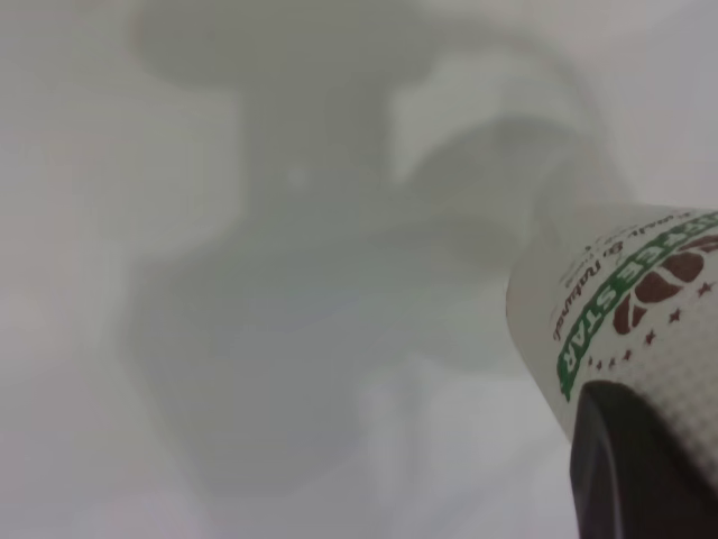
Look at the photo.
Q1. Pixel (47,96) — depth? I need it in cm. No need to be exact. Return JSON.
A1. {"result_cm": 24}

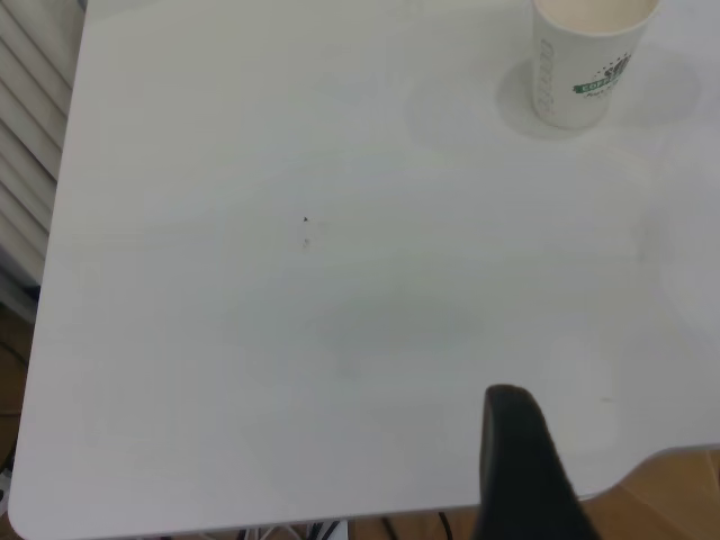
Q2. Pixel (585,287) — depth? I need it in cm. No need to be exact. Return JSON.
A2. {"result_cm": 51}

